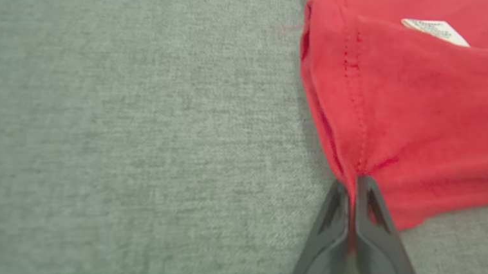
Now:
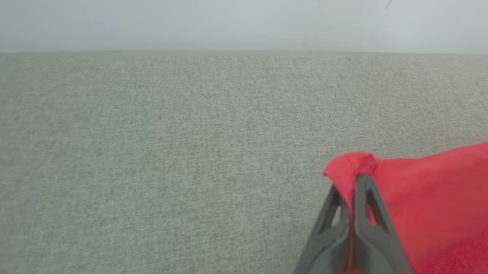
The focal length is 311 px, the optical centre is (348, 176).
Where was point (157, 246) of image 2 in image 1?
out of view
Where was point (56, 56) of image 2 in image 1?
out of view
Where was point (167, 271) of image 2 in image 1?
out of view
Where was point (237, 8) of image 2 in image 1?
out of view
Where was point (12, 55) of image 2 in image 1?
out of view
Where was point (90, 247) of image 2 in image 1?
out of view
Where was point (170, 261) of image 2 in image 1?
out of view
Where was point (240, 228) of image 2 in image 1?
out of view
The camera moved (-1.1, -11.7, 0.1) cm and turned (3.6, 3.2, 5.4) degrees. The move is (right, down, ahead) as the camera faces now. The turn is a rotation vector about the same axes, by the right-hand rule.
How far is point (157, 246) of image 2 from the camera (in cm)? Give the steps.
Same point in image 1: out of view, so can't triangulate
Depth by eye ~ 14.7 cm
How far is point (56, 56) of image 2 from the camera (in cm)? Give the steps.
Same point in image 1: out of view, so can't triangulate
Depth by eye ~ 23.9 cm
